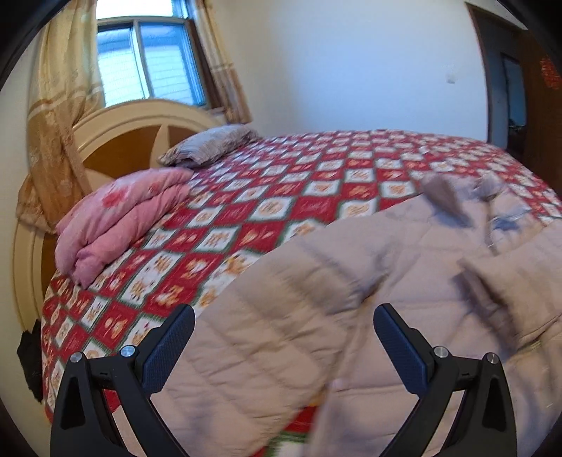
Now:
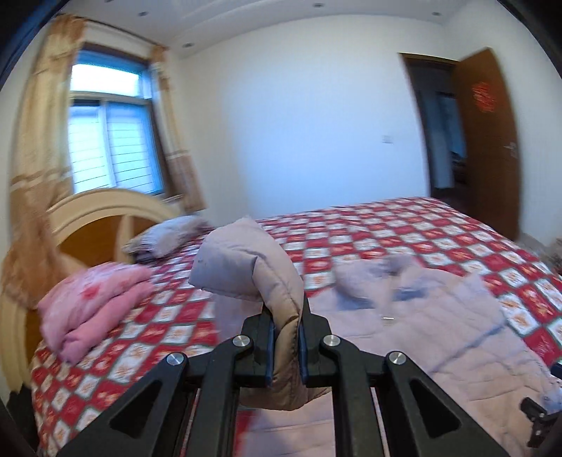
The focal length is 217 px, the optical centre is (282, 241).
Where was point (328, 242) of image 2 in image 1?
[400, 157]
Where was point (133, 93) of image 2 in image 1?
[170, 13]
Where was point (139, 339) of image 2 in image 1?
[165, 248]
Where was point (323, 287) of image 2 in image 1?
[406, 196]
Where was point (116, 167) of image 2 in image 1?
[151, 83]
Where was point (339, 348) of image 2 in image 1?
on the gripper
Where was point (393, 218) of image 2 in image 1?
[463, 152]
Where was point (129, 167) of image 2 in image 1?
[166, 83]
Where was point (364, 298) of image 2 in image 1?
[464, 214]
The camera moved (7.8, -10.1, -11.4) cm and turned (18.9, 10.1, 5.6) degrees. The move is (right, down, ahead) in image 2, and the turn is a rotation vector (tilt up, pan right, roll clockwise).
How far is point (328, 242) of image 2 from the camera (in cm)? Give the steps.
Match in image 1: (400, 157)
Lens distortion: too large to triangulate
Depth: about 88.6 cm
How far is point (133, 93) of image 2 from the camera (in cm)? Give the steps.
Match in image 1: (170, 13)
Lens distortion: too large to triangulate
Depth: about 127.0 cm
